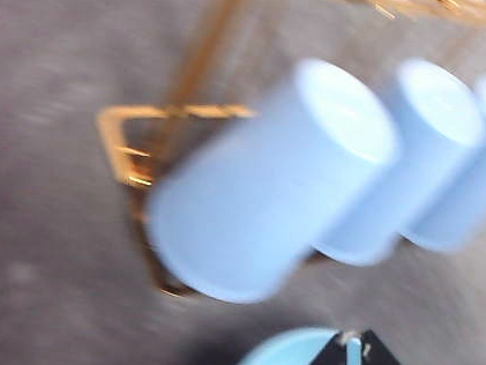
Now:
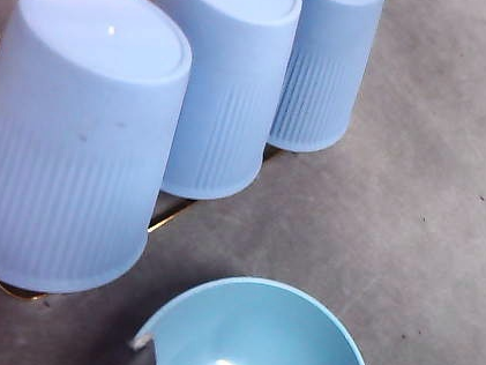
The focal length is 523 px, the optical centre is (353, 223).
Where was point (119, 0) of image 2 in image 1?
[357, 91]
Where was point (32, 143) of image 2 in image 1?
[260, 176]
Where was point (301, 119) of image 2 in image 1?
[438, 220]
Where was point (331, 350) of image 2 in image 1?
out of view
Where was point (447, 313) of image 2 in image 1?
out of view
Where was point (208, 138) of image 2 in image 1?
[367, 211]
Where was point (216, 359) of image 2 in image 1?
out of view
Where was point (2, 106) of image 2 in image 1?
[250, 142]
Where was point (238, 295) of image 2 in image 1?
hidden
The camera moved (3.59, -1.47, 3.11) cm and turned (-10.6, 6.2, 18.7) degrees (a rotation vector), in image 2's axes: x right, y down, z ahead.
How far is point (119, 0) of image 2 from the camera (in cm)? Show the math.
Same point in image 1: (357, 91)
Lens distortion: small
Without the rotation = (357, 91) rotated by (10.6, -6.2, -18.7) degrees = (237, -3)
Parallax in x = 237 − 119 = 118 px
Pixels from centre = 237 − 353 = -116 px
Depth = (focal length × move right − pixels from centre × move ahead) / parallax = (523 × 3.59 − (-116) × 3.11) / 118 = (1877.57 − (-360.76)) / 118 = 2238.33 / 118 = 19.0 cm
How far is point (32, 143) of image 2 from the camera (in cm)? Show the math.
Same point in image 1: (260, 176)
Lens distortion: small
Without the rotation = (260, 176) rotated by (10.6, -6.2, -18.7) degrees = (170, 119)
Parallax in x = 170 − 32 = 138 px
Pixels from centre = 170 − 353 = -183 px
Depth = (focal length × move right − pixels from centre × move ahead) / parallax = (523 × 3.59 − (-183) × 3.11) / 138 = (1877.57 − (-569.13)) / 138 = 2446.7 / 138 = 17.7 cm
